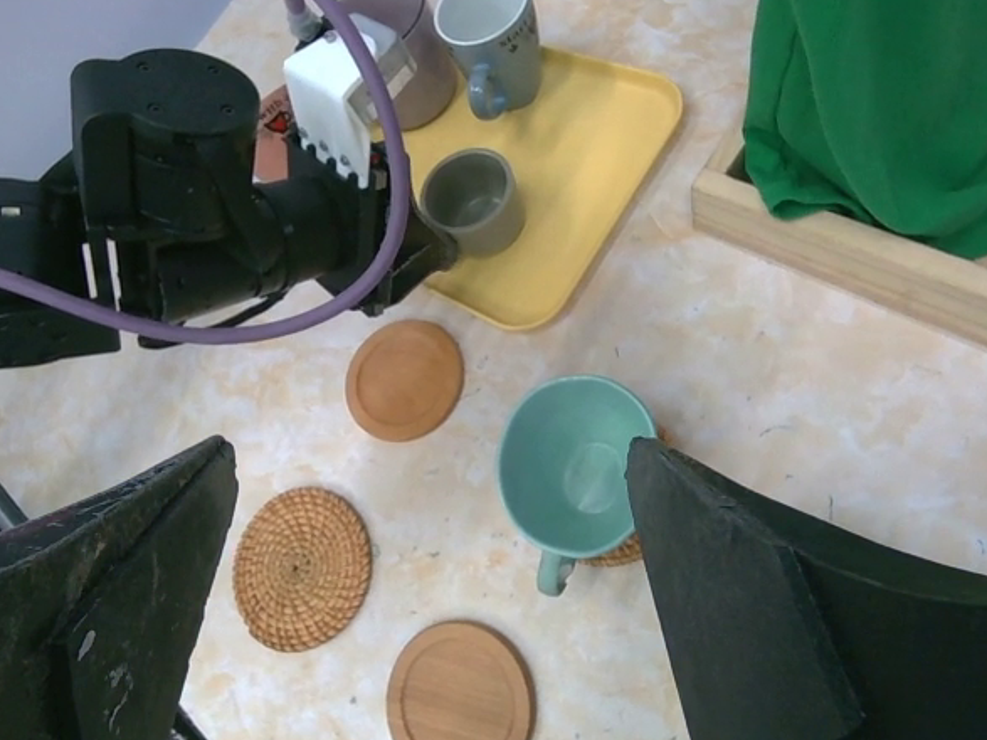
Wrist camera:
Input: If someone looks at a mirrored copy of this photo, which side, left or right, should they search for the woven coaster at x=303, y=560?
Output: Right
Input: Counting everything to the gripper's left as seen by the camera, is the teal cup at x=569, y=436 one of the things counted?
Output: No
